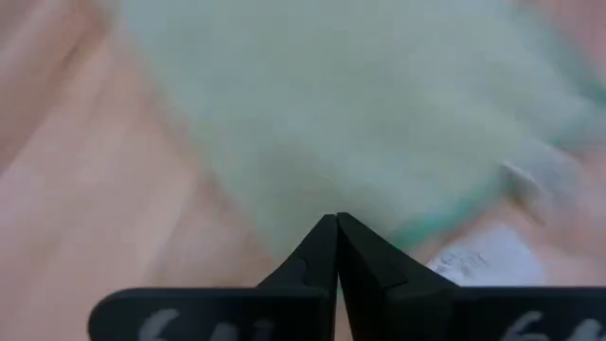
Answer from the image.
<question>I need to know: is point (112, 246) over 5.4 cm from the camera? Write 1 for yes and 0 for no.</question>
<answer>1</answer>
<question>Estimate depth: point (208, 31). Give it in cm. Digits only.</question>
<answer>16.2</answer>
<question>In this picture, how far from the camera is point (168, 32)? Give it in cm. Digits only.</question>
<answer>16.3</answer>
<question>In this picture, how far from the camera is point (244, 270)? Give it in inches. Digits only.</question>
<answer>5.2</answer>
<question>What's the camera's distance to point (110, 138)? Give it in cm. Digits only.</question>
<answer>14.7</answer>
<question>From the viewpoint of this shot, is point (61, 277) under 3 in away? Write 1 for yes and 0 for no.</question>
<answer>0</answer>
